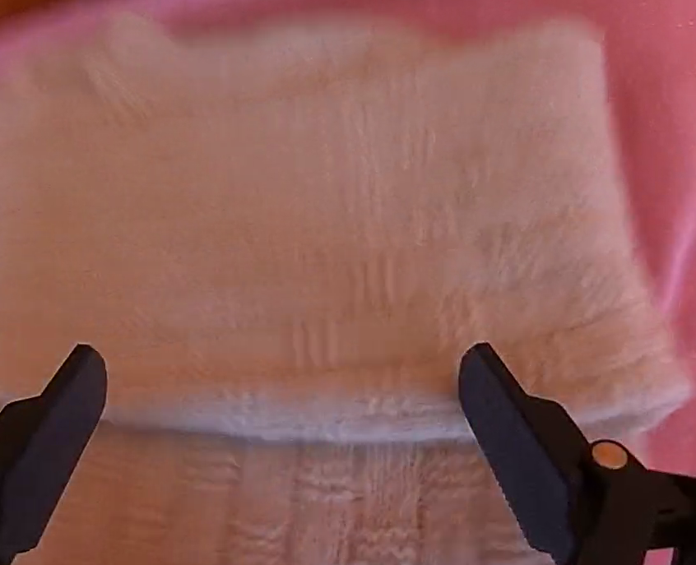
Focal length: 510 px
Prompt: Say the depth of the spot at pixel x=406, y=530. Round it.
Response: 12 centimetres.

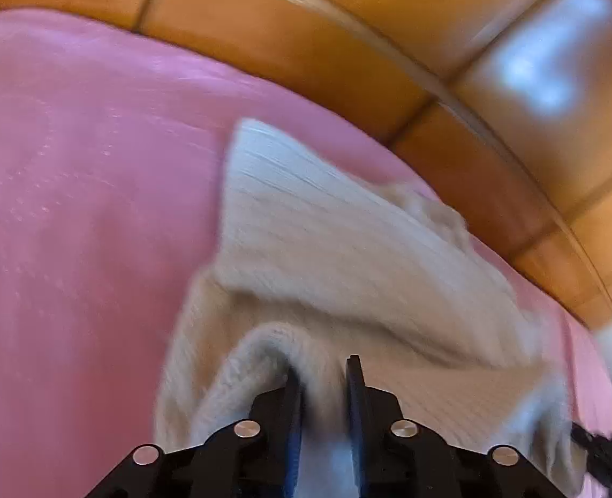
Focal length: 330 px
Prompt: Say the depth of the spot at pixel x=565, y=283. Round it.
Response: 60 centimetres.

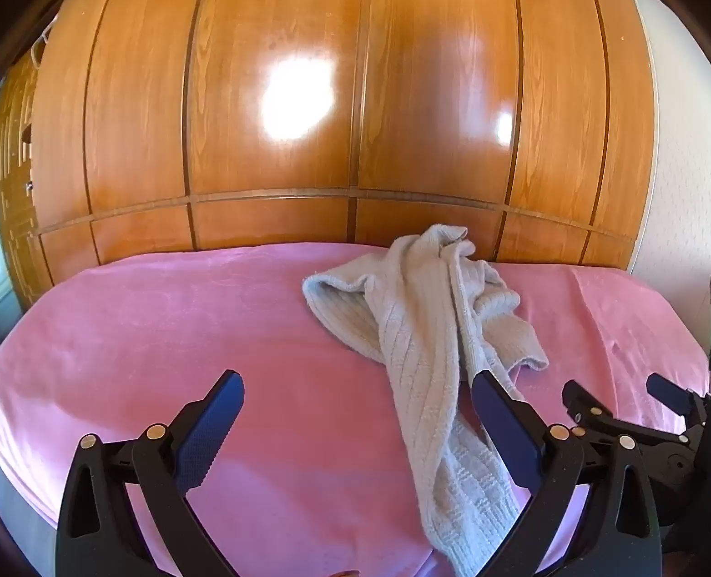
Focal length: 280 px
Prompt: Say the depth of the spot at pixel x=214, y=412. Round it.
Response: 8 centimetres.

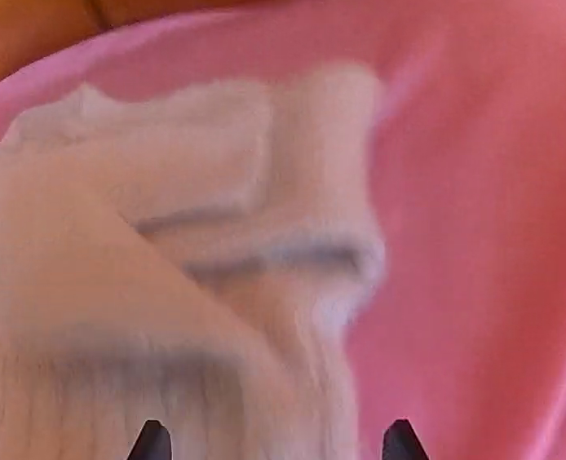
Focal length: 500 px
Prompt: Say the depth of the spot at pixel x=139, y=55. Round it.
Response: 47 centimetres.

